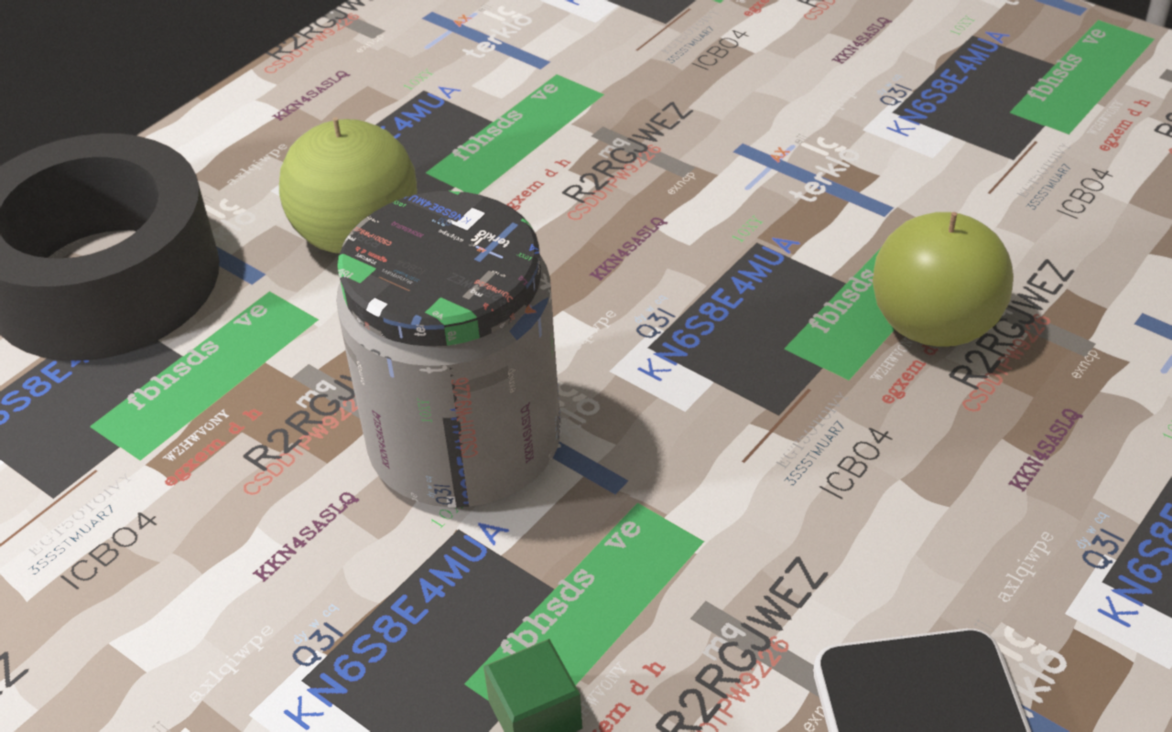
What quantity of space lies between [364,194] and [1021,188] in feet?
1.10

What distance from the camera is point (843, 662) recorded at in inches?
22.53

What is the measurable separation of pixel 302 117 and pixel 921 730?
49.0 centimetres

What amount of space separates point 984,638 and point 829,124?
1.118ft

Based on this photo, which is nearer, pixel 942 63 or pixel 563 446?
pixel 563 446

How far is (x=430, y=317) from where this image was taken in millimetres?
563

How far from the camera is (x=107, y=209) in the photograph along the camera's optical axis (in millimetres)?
769

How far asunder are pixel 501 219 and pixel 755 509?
0.16 metres

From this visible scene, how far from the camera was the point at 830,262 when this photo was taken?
0.74m

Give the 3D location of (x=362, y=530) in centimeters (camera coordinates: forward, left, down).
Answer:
(63.6, 9.5, 7.0)

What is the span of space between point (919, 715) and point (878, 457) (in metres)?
0.13

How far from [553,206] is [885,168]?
17.7 centimetres

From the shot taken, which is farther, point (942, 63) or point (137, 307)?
point (942, 63)

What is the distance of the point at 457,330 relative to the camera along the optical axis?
56.7 cm

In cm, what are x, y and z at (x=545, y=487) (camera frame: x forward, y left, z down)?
(64.9, 1.8, 5.2)

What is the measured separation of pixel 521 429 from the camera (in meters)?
0.62

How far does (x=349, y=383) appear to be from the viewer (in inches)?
27.41

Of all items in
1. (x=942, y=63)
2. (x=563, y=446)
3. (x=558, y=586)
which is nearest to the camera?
(x=558, y=586)

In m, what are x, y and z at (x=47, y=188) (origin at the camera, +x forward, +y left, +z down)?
(0.747, 0.268, -0.089)

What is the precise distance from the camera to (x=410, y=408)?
0.59 metres

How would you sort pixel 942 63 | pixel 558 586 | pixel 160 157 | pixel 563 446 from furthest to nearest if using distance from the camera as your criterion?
pixel 942 63, pixel 160 157, pixel 563 446, pixel 558 586

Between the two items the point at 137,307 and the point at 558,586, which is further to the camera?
the point at 137,307

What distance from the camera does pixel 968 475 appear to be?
2.116 ft
